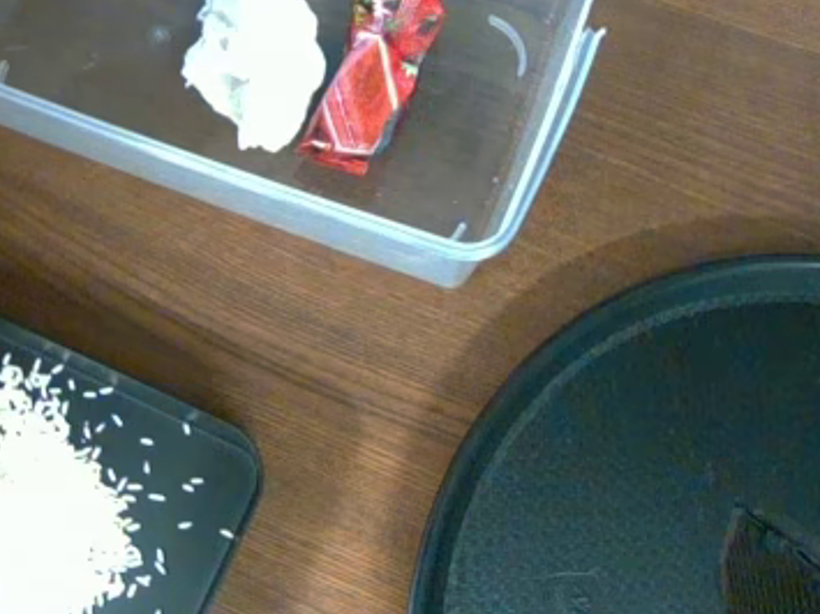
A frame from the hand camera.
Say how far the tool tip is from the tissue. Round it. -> 31 cm
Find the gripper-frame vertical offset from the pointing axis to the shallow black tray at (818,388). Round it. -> 13 cm down
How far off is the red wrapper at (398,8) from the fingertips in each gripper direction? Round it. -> 2 cm to the right, then 3 cm up, then 34 cm forward
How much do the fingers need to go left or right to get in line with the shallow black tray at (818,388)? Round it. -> 22 cm to the right
